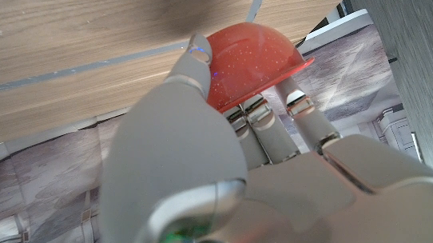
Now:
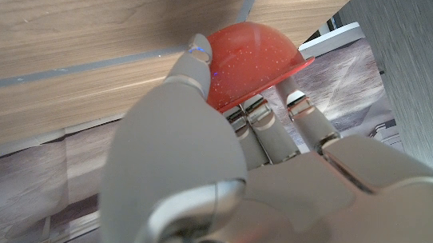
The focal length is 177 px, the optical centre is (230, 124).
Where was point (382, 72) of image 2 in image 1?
[394, 59]
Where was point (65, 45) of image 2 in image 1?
[111, 41]
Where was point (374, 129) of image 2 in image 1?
[381, 113]
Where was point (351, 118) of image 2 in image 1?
[358, 103]
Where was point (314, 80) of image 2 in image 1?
[322, 67]
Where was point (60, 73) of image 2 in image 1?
[103, 64]
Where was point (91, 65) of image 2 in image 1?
[127, 57]
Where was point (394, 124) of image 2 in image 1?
[401, 108]
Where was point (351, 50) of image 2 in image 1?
[359, 37]
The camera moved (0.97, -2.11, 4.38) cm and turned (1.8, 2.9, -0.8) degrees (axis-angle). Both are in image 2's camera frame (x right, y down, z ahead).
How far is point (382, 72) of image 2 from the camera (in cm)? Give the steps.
In image 1: (394, 59)
Lens distortion: small, but non-square pixels can throw off triangulation
Depth by eye ≈ 137.7 cm
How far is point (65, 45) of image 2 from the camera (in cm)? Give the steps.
In image 1: (111, 41)
Lens distortion: small, but non-square pixels can throw off triangulation
Depth by eye ≈ 20.7 cm
